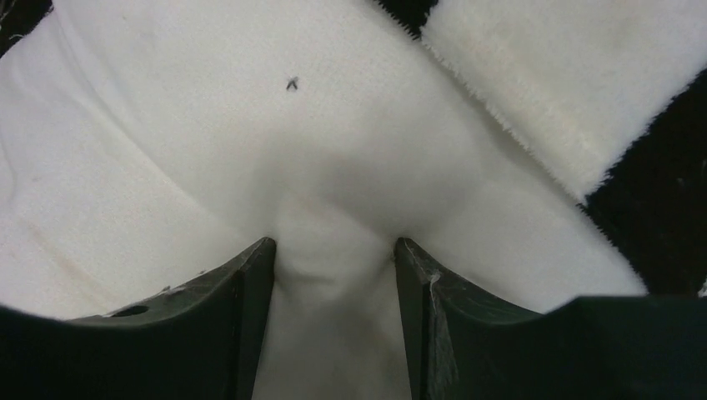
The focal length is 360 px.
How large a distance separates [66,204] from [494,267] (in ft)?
0.587

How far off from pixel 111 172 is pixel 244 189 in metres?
0.061

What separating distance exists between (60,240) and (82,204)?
1.9 centimetres

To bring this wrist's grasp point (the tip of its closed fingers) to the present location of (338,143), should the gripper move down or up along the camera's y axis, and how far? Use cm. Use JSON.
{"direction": "up", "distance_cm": 3.9}

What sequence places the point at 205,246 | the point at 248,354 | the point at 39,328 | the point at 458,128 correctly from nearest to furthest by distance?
the point at 39,328
the point at 248,354
the point at 458,128
the point at 205,246

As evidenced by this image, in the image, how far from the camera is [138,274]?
14.9 centimetres

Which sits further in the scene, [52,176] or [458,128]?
[52,176]

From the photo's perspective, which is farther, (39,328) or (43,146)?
(43,146)

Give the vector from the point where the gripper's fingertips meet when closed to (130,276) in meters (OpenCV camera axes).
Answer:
(-0.086, 0.013, 0.000)

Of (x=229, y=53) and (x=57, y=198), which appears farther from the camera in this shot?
(x=57, y=198)

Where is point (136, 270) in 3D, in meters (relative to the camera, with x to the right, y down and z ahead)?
(-0.091, 0.028, 0.149)

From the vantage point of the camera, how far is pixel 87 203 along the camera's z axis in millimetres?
152

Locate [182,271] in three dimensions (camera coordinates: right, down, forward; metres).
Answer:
(-0.071, 0.028, 0.148)

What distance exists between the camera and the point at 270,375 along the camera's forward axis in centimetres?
14.0

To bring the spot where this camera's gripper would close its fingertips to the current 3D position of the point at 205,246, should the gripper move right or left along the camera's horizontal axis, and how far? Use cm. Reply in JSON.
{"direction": "left", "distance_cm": 5.3}

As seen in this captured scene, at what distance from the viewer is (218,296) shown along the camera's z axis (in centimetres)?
8.5

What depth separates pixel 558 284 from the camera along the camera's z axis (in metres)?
0.128

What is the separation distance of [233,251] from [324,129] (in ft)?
0.206

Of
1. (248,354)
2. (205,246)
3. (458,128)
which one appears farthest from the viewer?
(205,246)

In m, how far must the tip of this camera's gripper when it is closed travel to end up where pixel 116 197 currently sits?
0.094

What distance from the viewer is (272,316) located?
0.141 metres

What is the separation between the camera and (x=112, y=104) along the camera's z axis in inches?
5.84

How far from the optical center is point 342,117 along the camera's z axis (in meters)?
0.126

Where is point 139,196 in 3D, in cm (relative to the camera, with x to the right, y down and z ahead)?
(-8.9, -0.3, 14.8)

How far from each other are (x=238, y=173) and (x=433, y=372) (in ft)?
0.323

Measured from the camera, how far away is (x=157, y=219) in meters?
0.148
